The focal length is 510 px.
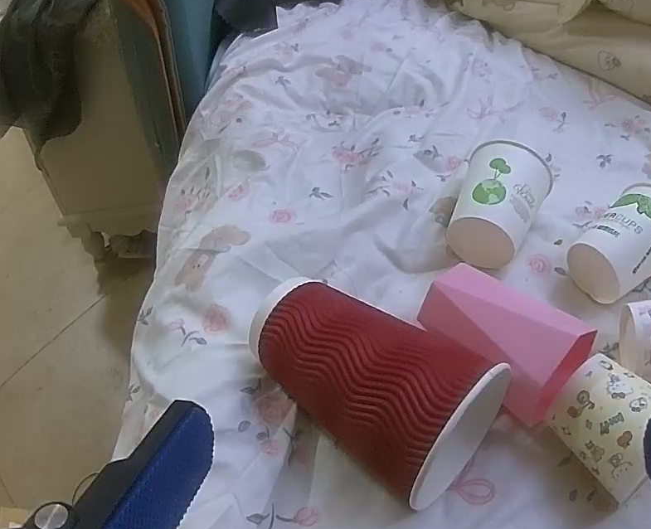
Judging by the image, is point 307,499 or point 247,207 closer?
point 307,499

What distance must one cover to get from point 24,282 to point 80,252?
0.550 feet

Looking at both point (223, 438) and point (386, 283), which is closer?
point (223, 438)

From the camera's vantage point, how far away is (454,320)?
28.8 cm

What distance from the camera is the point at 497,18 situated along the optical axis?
2.102 feet

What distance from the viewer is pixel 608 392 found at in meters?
0.231

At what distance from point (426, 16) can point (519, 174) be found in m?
0.473

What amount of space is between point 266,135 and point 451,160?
0.571 ft

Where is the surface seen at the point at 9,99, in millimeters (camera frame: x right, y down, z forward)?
(-532, -259, 690)

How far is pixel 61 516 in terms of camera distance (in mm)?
74

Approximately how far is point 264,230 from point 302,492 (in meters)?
0.182

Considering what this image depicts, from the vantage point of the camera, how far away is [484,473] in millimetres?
262

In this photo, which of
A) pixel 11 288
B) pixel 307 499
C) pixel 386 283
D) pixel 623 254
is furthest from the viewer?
pixel 11 288

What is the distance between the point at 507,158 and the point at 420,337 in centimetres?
18.4

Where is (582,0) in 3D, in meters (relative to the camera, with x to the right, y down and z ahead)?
(0.302, -0.331, 0.511)

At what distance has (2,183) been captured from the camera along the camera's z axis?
1.372 m

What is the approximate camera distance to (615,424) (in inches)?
8.66

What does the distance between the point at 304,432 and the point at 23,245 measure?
1.190 m

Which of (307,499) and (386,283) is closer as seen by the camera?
(307,499)

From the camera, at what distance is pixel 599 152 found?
0.464 meters

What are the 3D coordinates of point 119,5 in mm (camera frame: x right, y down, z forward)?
(-224, -258, 447)

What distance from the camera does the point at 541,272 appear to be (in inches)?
14.09

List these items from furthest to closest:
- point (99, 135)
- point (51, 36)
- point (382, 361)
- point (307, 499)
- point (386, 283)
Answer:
point (99, 135)
point (51, 36)
point (386, 283)
point (307, 499)
point (382, 361)
